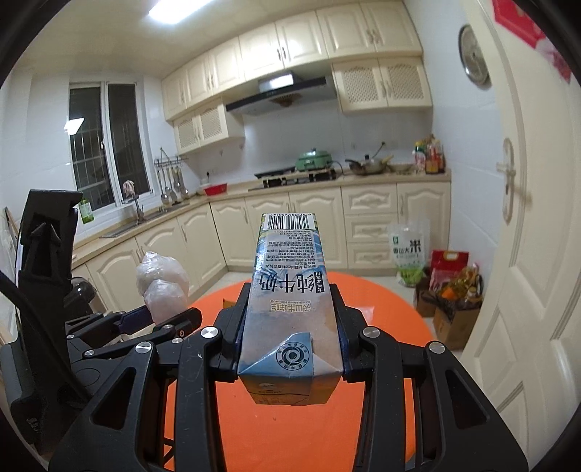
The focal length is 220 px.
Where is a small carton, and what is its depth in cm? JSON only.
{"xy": [291, 362], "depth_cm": 7.0}
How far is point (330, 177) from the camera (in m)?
1.714
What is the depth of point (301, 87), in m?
1.440
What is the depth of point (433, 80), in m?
1.063
